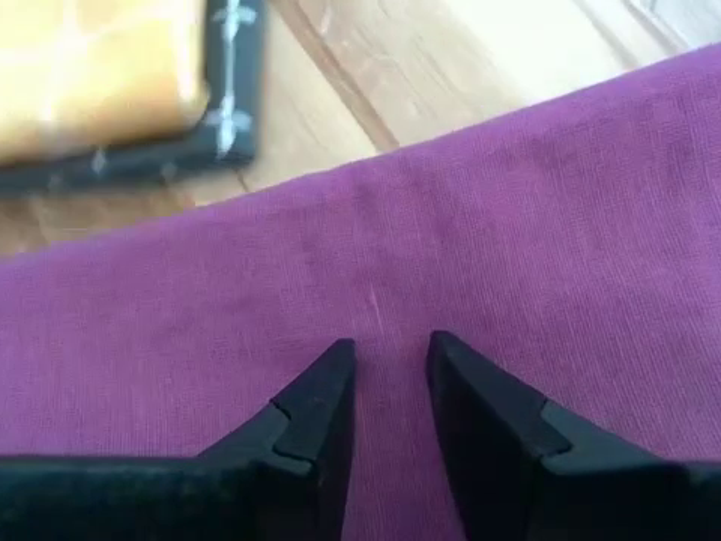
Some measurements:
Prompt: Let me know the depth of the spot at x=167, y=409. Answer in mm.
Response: About 107 mm from the camera.

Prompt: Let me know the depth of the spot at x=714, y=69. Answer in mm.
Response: About 118 mm from the camera.

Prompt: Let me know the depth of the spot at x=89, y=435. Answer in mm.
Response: About 107 mm from the camera.

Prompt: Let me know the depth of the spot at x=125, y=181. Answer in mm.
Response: About 124 mm from the camera.

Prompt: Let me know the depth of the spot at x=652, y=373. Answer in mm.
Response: About 99 mm from the camera.

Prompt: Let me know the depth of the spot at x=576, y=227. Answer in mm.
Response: About 108 mm from the camera.

